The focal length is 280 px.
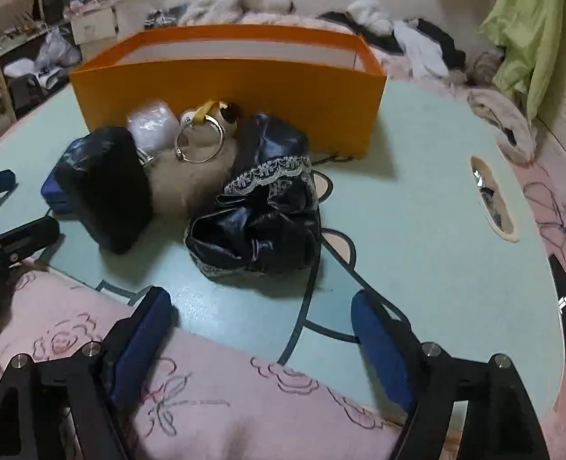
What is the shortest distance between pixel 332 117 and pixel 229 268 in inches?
5.70

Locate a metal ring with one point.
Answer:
(200, 139)

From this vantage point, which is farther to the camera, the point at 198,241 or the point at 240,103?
the point at 240,103

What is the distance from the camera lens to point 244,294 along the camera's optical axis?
6.20 inches

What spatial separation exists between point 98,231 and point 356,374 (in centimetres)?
16.8

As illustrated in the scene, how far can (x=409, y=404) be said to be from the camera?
0.232 feet

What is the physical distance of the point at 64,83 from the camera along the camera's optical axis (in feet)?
3.292

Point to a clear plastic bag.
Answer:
(152, 124)

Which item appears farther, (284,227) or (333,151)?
(333,151)

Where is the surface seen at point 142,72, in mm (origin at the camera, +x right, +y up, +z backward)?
(-110, 126, -175)

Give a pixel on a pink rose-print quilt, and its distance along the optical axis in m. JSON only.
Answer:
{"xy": [216, 413], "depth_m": 0.086}

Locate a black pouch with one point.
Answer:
(112, 188)

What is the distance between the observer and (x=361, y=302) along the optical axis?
132 millimetres

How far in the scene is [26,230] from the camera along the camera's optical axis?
4.83 inches

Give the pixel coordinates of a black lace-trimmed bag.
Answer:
(261, 224)

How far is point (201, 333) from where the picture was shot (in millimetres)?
140

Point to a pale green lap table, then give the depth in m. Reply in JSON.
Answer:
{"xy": [419, 209], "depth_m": 0.210}

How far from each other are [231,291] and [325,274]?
0.191 feet

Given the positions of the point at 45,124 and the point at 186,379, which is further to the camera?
the point at 45,124

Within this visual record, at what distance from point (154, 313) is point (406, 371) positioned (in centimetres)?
10.5

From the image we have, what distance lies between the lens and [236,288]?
0.524 feet

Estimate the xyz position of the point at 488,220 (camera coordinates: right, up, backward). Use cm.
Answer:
(19.3, 0.6, -20.8)

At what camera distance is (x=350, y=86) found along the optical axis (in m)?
0.186
